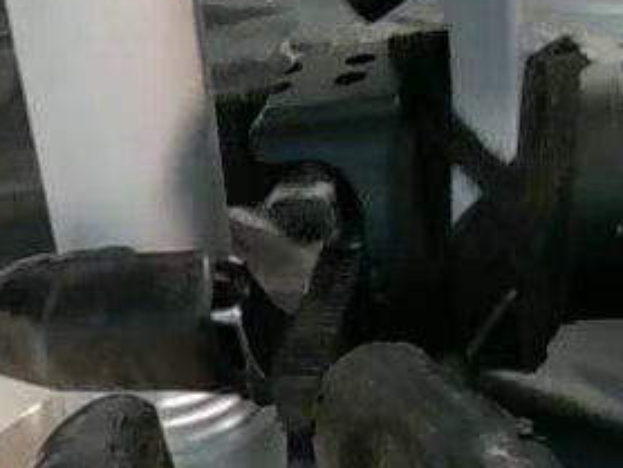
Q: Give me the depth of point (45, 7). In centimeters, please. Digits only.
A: 16.5
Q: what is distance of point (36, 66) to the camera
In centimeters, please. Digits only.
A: 17.1
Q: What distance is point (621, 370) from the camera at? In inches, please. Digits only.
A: 10.6
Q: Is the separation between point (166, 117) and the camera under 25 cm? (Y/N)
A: Y
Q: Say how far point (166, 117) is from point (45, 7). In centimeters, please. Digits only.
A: 3.0
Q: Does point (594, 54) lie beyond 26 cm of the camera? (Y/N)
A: N
